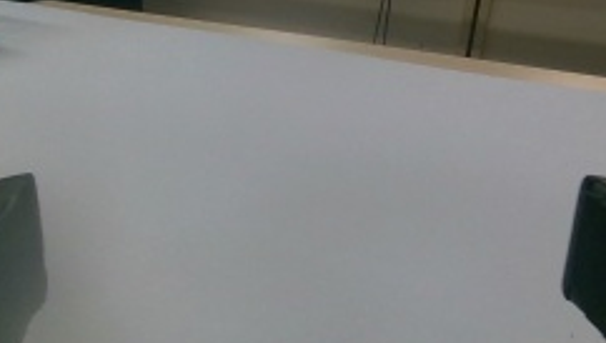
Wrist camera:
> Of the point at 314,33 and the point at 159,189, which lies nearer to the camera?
the point at 159,189
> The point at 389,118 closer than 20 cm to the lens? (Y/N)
N
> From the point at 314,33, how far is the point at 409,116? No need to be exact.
129 cm
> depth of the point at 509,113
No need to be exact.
37 cm
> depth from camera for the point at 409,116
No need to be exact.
36 cm
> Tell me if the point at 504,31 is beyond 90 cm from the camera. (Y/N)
Y
